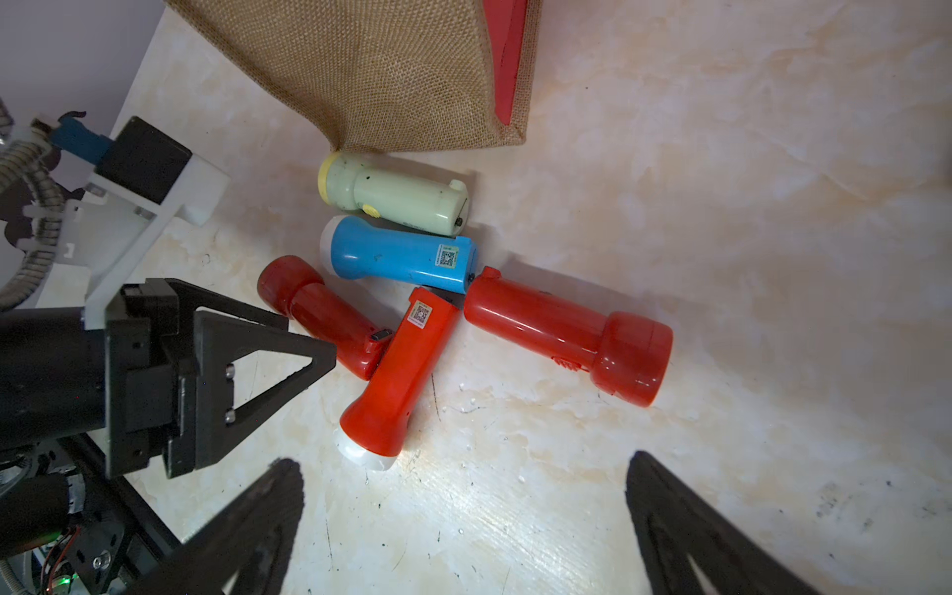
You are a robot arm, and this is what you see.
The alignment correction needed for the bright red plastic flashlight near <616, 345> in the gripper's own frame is 8 cm to the right and 2 cm down.
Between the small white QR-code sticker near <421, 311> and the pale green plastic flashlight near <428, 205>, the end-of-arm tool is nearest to the small white QR-code sticker.
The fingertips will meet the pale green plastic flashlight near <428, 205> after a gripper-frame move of 3 cm to the left, 3 cm up and 18 cm forward.
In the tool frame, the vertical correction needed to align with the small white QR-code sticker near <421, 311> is 3 cm down.
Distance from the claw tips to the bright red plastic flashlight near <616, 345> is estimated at 12 cm.
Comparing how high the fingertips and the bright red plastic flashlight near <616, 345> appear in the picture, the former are lower.
